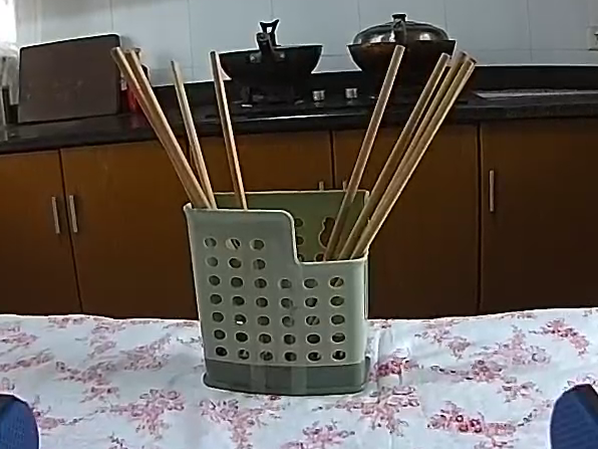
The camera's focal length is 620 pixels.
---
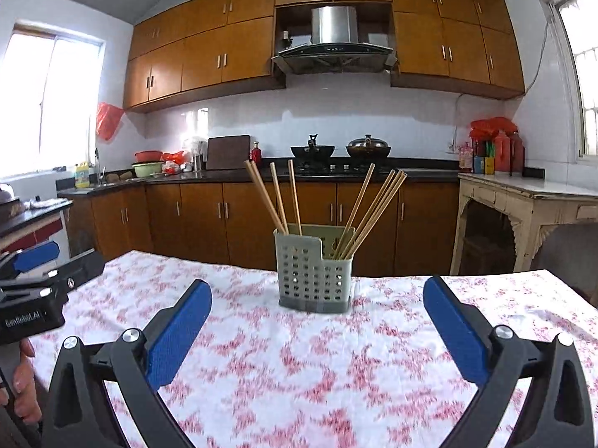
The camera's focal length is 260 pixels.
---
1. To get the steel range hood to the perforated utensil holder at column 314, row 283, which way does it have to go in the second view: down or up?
down
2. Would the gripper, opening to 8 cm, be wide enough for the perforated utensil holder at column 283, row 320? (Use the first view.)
no
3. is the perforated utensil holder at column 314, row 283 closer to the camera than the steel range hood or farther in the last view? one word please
closer
